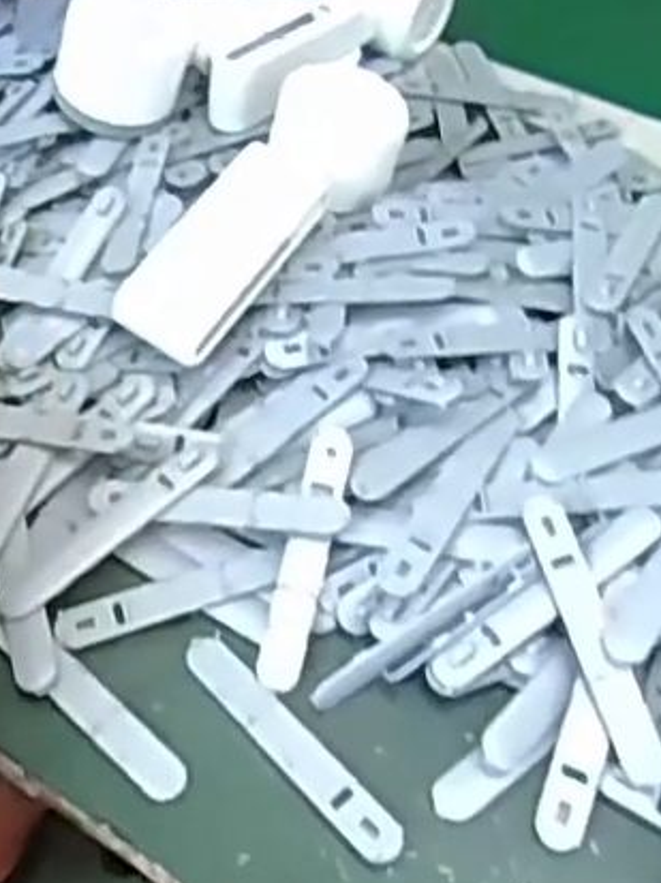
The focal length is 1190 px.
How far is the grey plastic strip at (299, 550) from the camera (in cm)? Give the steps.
Opposite edges: (339, 425), (272, 690)
Physical size ≈ 9.8 cm
Apparent size = √((339 − 272)² + (690 − 425)²) = 273 px
Distance = focal length × physical size ÷ apparent size = 1190 × 9.8 ÷ 273 = 42.7 cm
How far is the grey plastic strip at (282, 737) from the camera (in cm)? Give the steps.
Opposite edges: (192, 639), (397, 860)
Physical size ≈ 9.9 cm
Apparent size = √((397 − 192)² + (860 − 639)²) = 301 px
Distance = focal length × physical size ÷ apparent size = 1190 × 9.9 ÷ 301 = 39.1 cm
